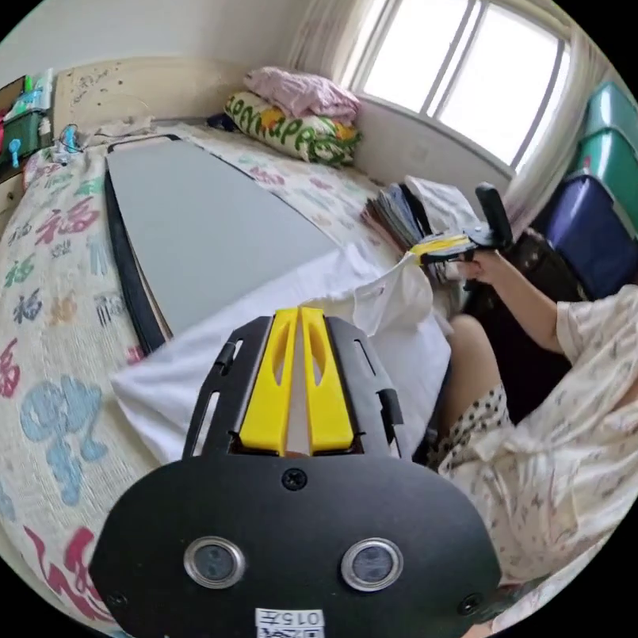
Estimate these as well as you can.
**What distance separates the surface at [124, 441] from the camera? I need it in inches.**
About 11.8 in.

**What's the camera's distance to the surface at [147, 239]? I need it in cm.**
About 57.8 cm.

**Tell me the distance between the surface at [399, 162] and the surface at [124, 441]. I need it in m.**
About 2.893 m.

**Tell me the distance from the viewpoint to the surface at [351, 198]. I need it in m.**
About 1.498 m.

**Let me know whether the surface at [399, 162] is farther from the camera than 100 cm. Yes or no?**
Yes.

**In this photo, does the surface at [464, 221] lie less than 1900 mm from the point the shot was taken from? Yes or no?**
Yes.

